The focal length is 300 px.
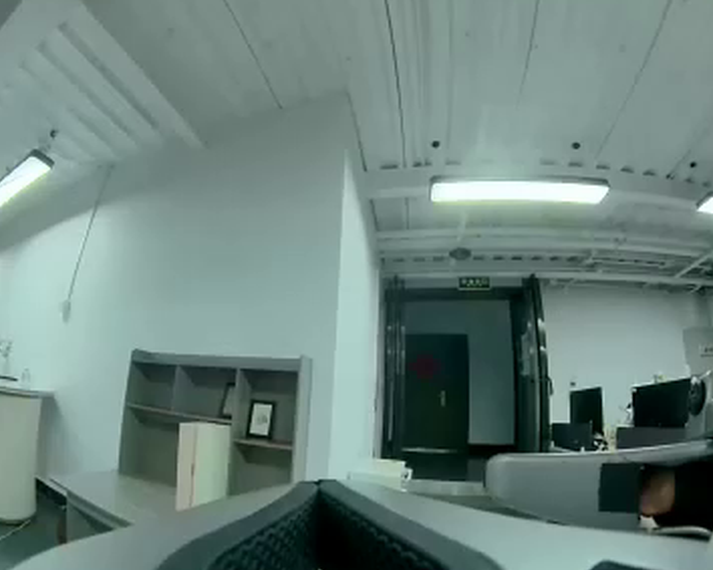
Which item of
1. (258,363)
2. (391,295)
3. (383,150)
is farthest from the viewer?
(391,295)

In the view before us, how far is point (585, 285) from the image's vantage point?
3.88 metres

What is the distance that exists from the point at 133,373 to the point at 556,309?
4581 millimetres

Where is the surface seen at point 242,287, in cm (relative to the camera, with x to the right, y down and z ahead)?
(-54.7, 0.0, 140.9)

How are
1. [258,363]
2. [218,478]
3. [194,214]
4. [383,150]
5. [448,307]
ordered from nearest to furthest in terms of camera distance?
[218,478]
[258,363]
[194,214]
[383,150]
[448,307]

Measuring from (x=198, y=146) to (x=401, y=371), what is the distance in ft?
9.90

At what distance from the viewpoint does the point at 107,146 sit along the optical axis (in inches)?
73.62

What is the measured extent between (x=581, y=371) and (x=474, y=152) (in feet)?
10.18

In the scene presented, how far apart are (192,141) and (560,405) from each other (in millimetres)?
4626

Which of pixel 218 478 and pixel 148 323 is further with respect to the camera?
pixel 148 323

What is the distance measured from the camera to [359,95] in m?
1.85

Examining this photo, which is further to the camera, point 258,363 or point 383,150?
point 383,150

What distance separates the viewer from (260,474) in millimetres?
1064

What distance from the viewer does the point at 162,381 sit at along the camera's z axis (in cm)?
128.5

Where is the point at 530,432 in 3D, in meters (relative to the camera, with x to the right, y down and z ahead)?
(2.119, 1.648, 3.158)

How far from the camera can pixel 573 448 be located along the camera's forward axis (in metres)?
2.62

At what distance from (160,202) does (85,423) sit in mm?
1489

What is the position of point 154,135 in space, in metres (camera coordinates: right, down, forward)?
(-1.457, -1.184, 1.921)

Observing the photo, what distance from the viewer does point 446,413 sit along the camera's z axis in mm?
3870

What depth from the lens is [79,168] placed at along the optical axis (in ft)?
6.45

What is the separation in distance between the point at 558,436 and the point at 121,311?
4.27 metres

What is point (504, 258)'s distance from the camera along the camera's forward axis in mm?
3790
